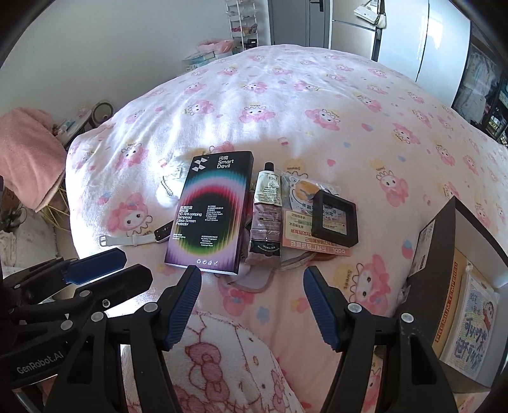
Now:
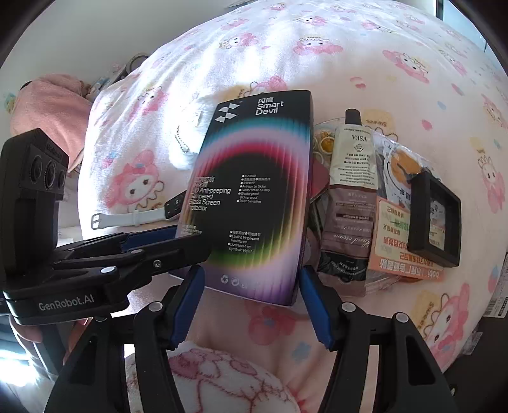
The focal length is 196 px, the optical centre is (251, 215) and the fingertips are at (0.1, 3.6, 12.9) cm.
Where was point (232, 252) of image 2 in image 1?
[202, 247]
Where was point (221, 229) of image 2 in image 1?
[196, 235]
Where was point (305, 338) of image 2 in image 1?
[263, 303]
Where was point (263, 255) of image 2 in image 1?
[219, 246]
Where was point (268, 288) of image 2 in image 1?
[222, 263]
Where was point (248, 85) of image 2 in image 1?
[208, 148]
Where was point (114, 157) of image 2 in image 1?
[109, 197]
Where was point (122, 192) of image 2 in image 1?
[120, 221]
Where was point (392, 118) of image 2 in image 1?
[304, 163]
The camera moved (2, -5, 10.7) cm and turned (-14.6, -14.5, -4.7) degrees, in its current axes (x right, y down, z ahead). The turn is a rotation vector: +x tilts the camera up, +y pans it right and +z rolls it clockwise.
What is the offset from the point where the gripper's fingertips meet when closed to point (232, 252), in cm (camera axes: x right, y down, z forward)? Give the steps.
In image 1: (202, 247)
Lens distortion: small
Without the rotation = (202, 247) rotated by (14.6, 14.5, 4.7) degrees = (253, 194)
Shift in y = 194 − 252 = -58 px
Pixels from centre = 194 − 215 = -21 px
Depth = (focal length × move down − pixels from centre × move ahead) / shift = (196 × (-5) − (-21) × 10.7) / (-58) = (-980 − (-224.7)) / (-58) = -755.3 / (-58) = 13.0 cm
Right of the camera = (x − centre x) × depth / focal length = (232 − 251) × 13.0 / 196 = -1.3 cm
Down from the camera = (y − centre y) × depth / focal length = (252 − 215) × 13.0 / 196 = 2.5 cm
From the fingertips = (right, down, depth) − fingertips = (-1.3, 2.5, 13.0) − (0.1, 3.6, 12.9) = (-1.4, -1.1, 0.1) cm
Between the fingers? maybe
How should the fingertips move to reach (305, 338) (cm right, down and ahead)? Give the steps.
In image 1: (263, 303)
Lens distortion: too large to triangulate
Depth ≈ 13.8 cm
Right of the camera ≈ 4.6 cm
Down from the camera ≈ 10.4 cm
From the fingertips = (right, down, depth) − fingertips = (4.6, 10.4, 13.8) − (0.1, 3.6, 12.9) = (4.5, 6.8, 0.9) cm
Between the fingers? no
